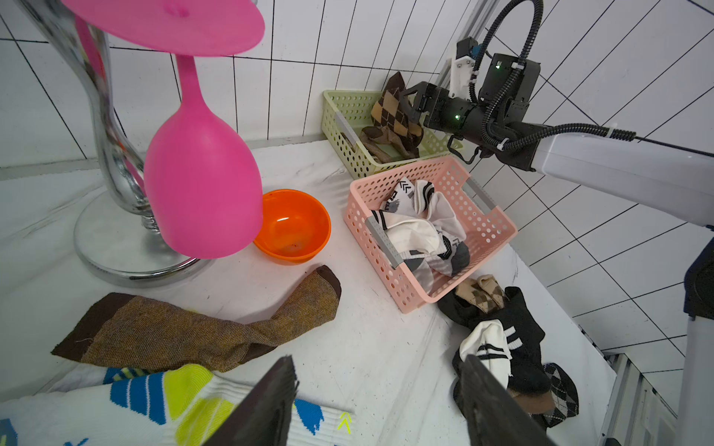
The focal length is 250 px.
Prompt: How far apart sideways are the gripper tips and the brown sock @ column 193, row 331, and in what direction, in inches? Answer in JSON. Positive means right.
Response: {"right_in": -7.0}

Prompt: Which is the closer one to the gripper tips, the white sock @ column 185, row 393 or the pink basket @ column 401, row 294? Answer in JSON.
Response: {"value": "white sock"}

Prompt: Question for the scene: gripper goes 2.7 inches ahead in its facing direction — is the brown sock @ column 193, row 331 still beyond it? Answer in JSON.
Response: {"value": true}

